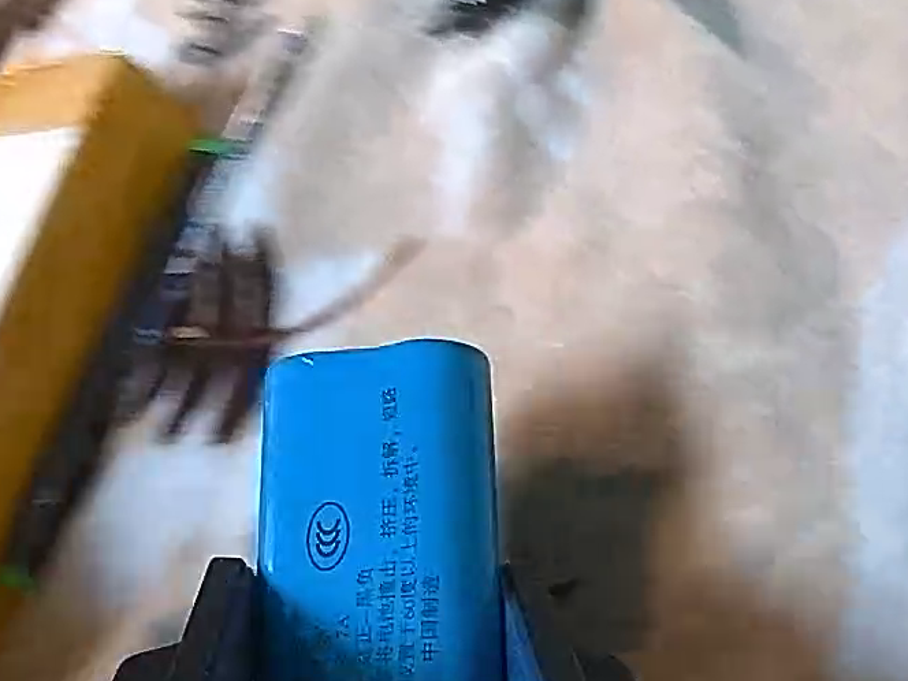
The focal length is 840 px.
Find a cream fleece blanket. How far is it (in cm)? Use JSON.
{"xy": [859, 260], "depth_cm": 13.9}
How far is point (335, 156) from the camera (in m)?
0.223
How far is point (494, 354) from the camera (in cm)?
17.5
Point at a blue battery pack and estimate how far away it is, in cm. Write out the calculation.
Location: (380, 575)
Edges: (257, 577), (501, 577)
Span in pixels = 501 - 257 = 244 px
Actual span ≈ 3.3 cm
Distance = focal length · actual span / span in pixels = 840 · 3.3 / 244 = 11.4 cm
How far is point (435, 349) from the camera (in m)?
0.117
